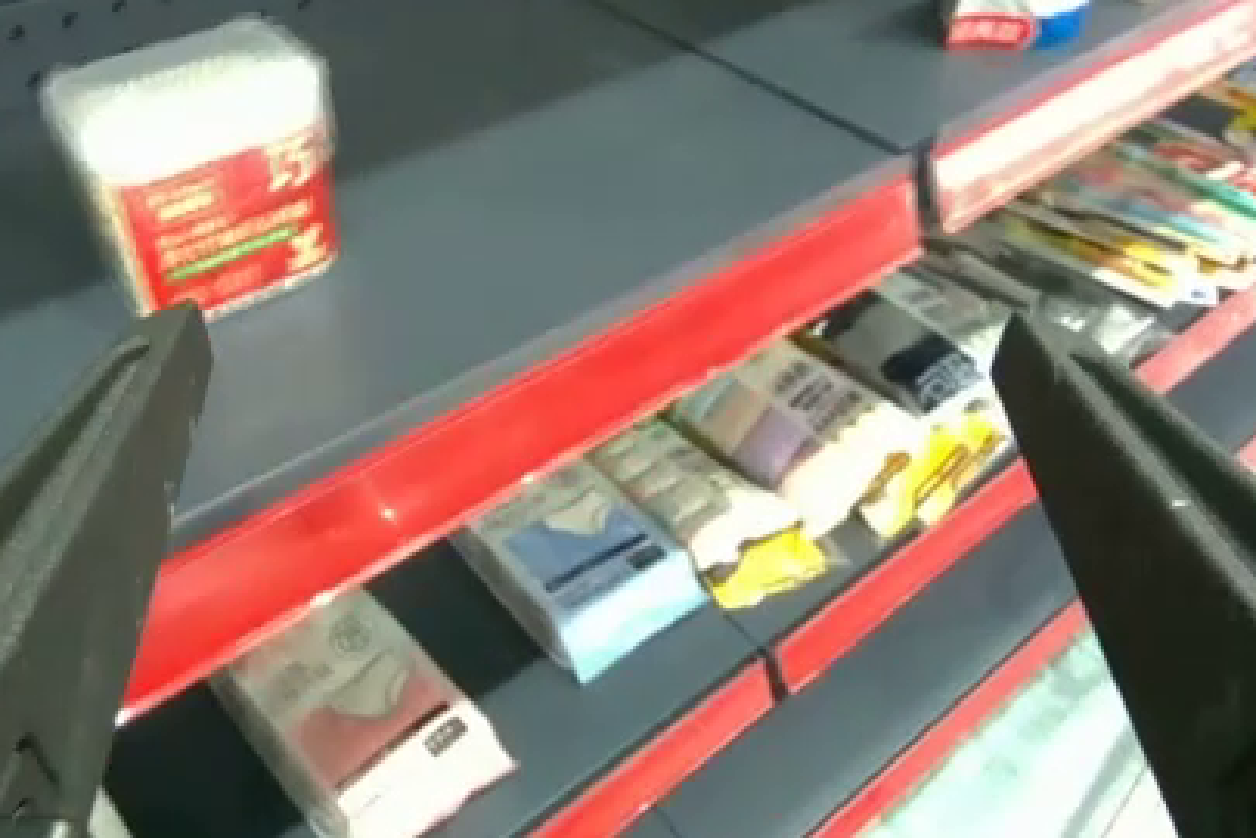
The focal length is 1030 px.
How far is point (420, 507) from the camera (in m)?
0.372
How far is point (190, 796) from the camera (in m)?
0.720
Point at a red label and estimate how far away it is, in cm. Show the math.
Position in the image: (227, 228)
Opposite edges: (131, 262), (329, 198)
Apparent span = √((329 − 131)² + (262 − 198)²) = 208 px
Real span ≈ 7.7 cm
Depth = focal length × real span / apparent span = 1030 × 7.7 / 208 = 38.1 cm
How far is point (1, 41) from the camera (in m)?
0.520
